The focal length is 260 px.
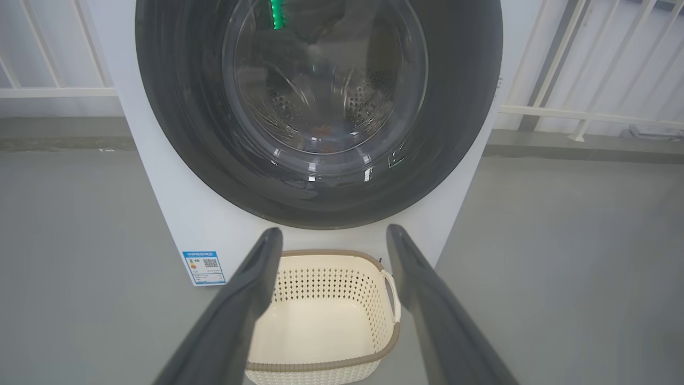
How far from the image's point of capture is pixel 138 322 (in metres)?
0.516

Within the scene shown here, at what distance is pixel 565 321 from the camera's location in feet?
1.907

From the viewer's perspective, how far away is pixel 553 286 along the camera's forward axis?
668 millimetres

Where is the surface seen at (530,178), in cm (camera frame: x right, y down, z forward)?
(86.3, -3.8, 118.7)

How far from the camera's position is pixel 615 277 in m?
0.702

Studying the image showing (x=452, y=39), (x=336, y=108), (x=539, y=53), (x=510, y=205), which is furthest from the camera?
(x=539, y=53)

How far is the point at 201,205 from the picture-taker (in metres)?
0.463

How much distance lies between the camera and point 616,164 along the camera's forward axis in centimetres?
135.3

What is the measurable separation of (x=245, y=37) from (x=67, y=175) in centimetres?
100.9

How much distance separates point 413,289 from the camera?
0.256 ft

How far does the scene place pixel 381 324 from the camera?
0.488 meters

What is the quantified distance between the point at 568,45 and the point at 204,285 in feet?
5.918

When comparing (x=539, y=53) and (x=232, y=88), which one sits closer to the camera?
(x=232, y=88)

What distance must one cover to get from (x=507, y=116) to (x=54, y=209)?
6.575 feet

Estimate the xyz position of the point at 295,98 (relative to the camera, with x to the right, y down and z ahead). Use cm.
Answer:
(-7.7, -14.3, 42.3)

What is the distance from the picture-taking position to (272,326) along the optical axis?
21.32 inches

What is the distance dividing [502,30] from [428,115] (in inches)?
5.50

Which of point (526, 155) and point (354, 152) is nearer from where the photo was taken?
point (354, 152)

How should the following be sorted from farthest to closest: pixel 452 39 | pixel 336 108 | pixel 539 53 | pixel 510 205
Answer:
pixel 539 53 > pixel 510 205 > pixel 336 108 > pixel 452 39

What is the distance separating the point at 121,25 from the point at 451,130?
46.8cm

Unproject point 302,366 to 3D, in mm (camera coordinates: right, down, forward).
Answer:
(-56, 248, 358)

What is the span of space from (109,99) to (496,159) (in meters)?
1.801

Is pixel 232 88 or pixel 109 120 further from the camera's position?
pixel 109 120
